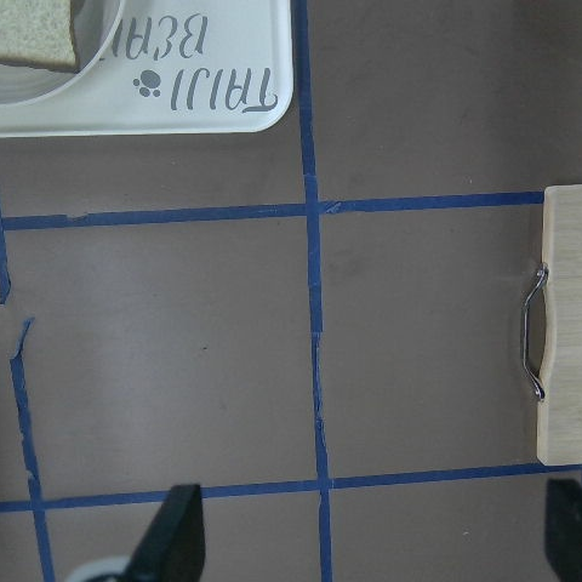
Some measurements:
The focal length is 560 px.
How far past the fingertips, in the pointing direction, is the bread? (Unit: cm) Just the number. 23.3
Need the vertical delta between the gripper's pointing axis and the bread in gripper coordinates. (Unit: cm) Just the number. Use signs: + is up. +20.3
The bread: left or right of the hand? left
